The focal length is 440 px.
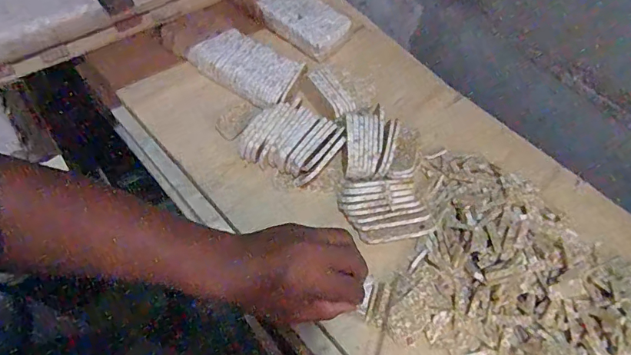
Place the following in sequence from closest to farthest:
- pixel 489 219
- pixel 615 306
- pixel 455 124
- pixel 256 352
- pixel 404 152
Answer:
pixel 256 352
pixel 615 306
pixel 489 219
pixel 404 152
pixel 455 124

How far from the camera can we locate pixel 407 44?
774 millimetres

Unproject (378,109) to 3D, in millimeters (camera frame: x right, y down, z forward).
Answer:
(87, -95, 613)

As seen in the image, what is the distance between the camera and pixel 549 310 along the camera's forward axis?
0.457m

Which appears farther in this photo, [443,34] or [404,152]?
[443,34]

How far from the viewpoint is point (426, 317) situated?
462mm

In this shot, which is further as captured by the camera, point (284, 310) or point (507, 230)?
point (507, 230)

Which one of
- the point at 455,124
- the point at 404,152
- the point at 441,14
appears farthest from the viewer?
the point at 441,14

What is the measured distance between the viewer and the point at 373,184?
1.753 feet

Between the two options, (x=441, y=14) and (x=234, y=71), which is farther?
(x=441, y=14)

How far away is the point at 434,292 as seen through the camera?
483mm

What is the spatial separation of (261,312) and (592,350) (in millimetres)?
320

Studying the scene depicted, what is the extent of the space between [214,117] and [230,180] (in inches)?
4.04

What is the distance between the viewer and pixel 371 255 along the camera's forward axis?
0.525 metres

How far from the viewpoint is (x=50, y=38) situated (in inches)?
18.55

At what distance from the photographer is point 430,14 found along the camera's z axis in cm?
73.8

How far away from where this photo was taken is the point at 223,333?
14.54 inches

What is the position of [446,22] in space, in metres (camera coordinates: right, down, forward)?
(0.217, -0.259, 0.736)

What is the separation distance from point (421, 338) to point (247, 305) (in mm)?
201

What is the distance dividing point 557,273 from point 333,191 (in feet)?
0.838

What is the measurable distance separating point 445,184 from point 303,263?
250mm

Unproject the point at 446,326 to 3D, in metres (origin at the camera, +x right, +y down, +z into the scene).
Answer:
(0.137, 0.157, 0.474)

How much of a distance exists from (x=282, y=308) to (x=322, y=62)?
1.361ft
